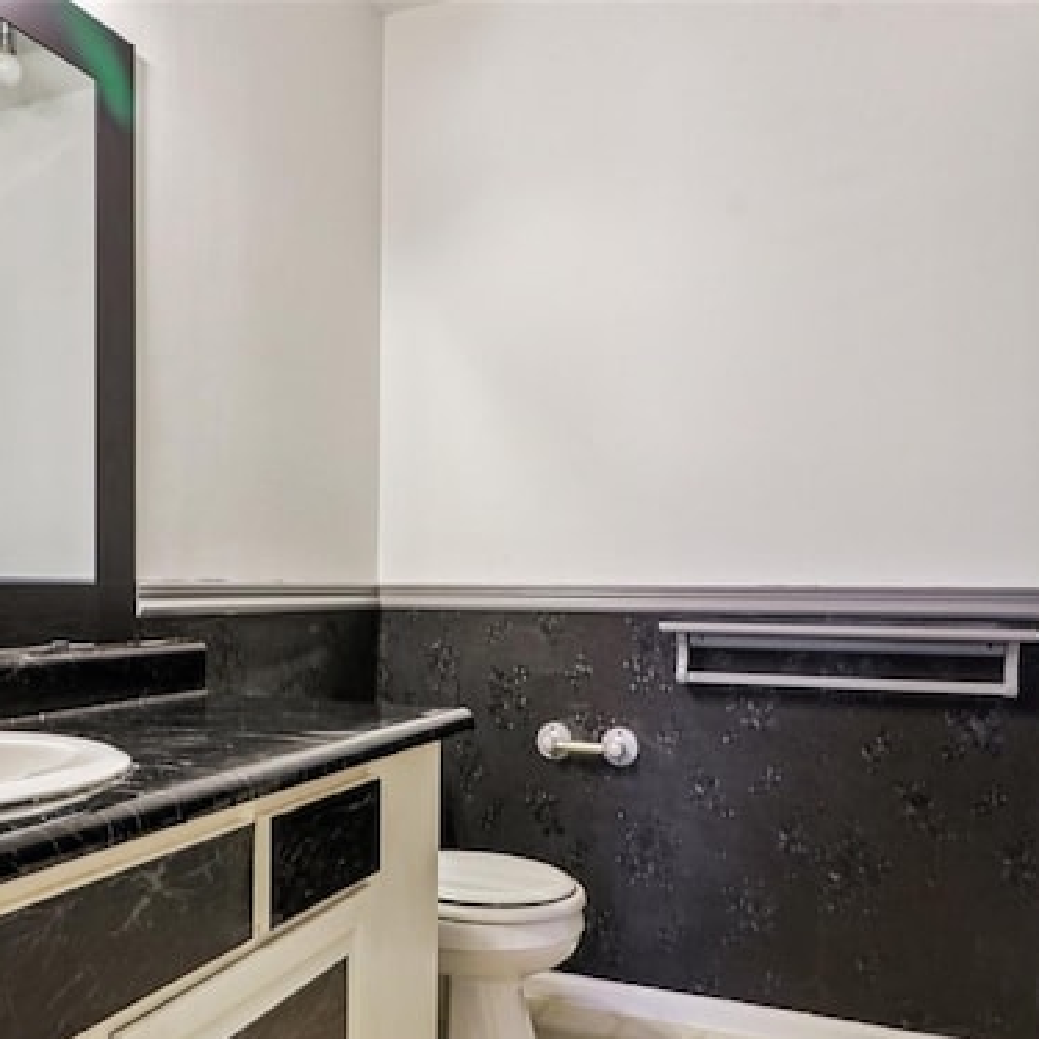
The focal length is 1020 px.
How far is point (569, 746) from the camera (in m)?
2.316
